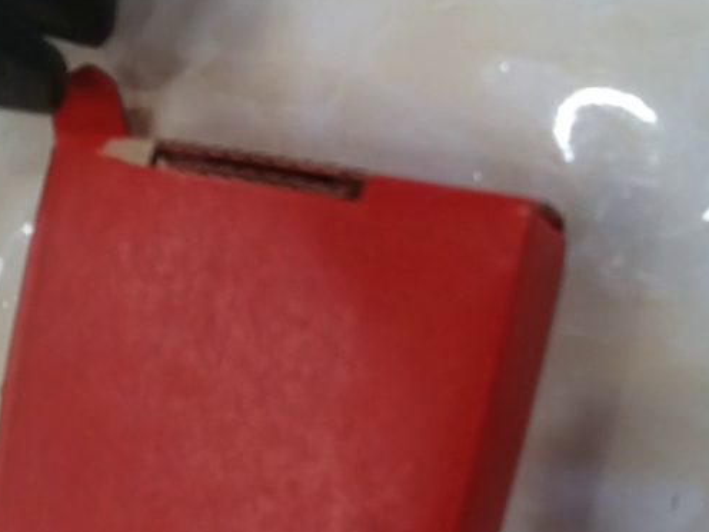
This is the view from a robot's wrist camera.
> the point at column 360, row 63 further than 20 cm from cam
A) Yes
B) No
B)
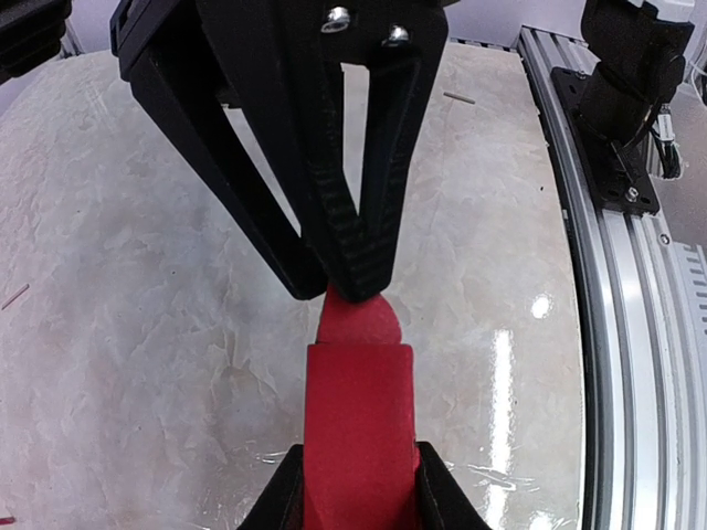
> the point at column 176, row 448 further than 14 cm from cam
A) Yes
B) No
A)
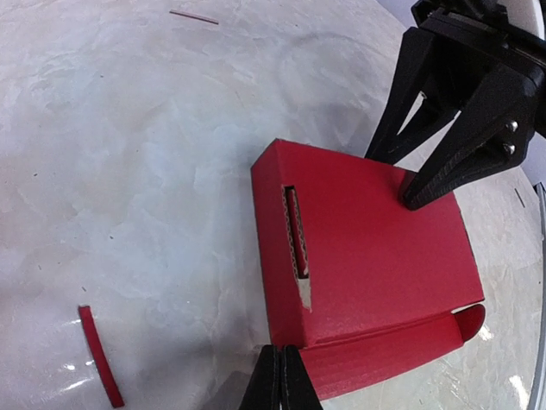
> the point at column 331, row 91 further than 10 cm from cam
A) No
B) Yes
B)
